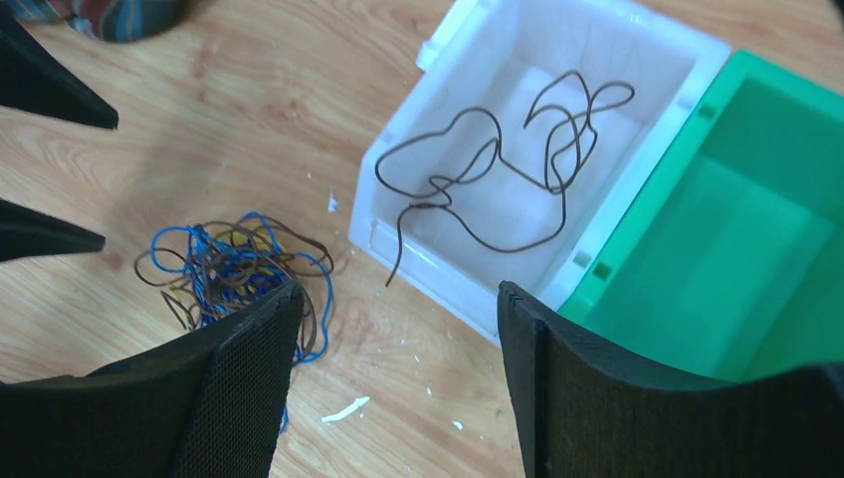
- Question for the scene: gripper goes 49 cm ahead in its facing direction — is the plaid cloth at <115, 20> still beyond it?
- no
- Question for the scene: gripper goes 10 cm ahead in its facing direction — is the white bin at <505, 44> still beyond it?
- yes
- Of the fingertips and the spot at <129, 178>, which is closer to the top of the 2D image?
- the spot at <129, 178>
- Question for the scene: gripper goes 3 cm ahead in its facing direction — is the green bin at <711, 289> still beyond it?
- yes
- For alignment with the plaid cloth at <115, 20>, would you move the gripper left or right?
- left
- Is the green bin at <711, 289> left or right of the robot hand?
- right
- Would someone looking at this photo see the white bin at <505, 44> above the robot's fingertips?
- yes
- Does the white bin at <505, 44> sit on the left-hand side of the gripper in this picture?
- no
